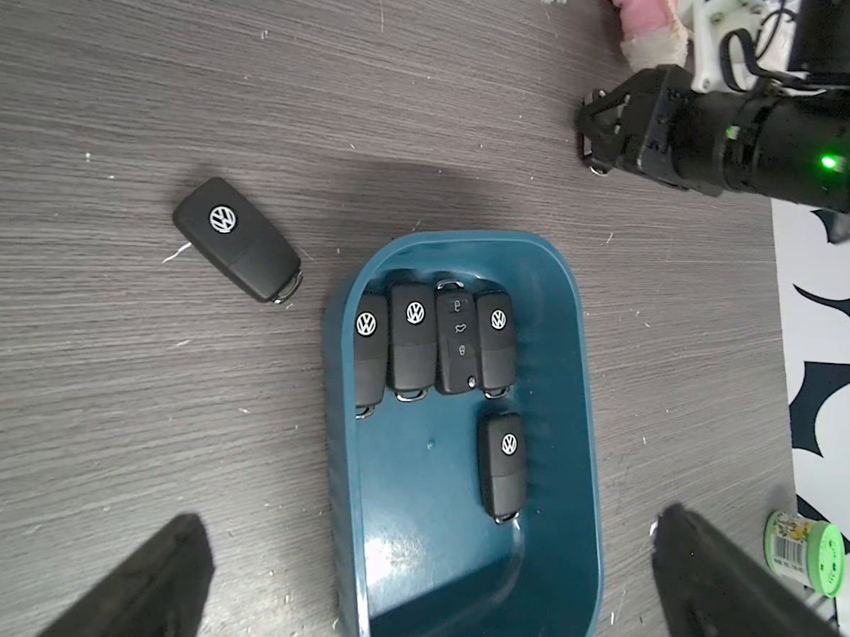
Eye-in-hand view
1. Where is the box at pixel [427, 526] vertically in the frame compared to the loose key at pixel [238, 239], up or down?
down
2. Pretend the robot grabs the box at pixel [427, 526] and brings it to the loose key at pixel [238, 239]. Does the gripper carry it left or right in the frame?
left
